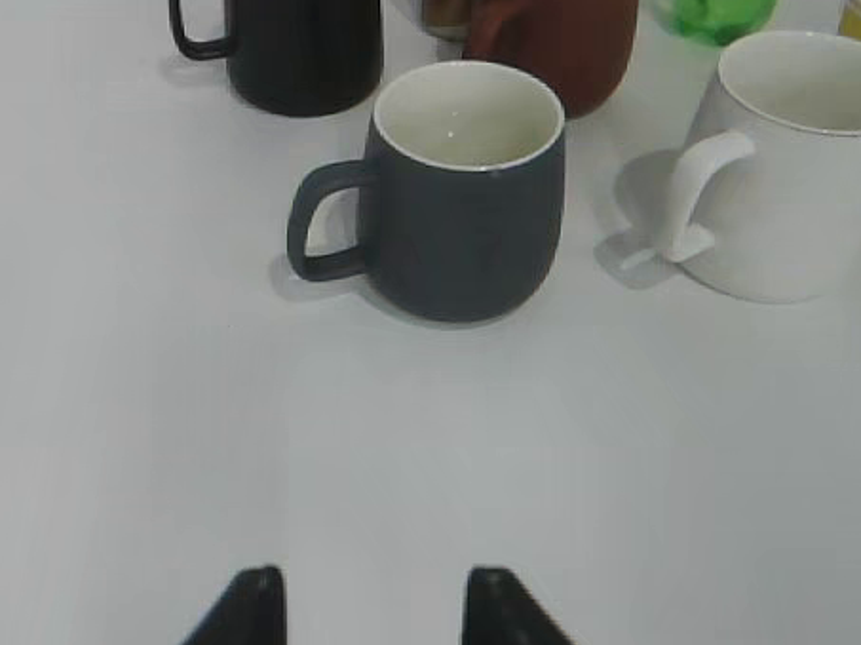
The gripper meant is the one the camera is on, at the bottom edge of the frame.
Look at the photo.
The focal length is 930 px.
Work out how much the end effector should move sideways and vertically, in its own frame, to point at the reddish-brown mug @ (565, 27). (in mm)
In the gripper frame, pointing the fingers straight at the reddish-brown mug @ (565, 27) calls for a shift of 103 millimetres right and 70 millimetres up.
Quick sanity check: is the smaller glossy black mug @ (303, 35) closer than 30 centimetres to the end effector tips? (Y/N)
N.
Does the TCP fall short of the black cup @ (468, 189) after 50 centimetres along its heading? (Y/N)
N.
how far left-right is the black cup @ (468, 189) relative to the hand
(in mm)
Approximately 41 millimetres right.
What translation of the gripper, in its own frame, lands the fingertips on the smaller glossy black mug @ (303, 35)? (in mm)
Move 29 millimetres left, 67 millimetres up and 419 millimetres forward.
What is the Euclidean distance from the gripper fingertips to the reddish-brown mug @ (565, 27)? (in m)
0.425 metres from the fingertips.
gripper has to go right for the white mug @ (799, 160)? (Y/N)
Y.
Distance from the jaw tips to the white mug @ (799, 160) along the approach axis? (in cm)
Approximately 27.5 centimetres.
